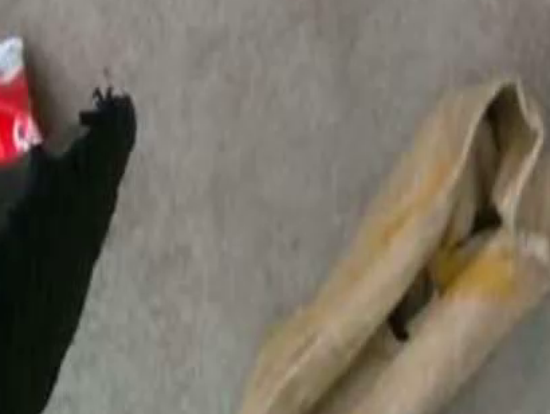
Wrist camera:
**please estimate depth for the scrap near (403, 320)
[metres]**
0.247 m

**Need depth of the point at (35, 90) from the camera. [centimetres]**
38.1 cm

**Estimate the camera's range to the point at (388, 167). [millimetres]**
290 mm

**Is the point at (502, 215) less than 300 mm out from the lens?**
Yes

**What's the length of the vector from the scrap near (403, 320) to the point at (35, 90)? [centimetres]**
24.0 cm

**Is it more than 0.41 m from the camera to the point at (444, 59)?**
No

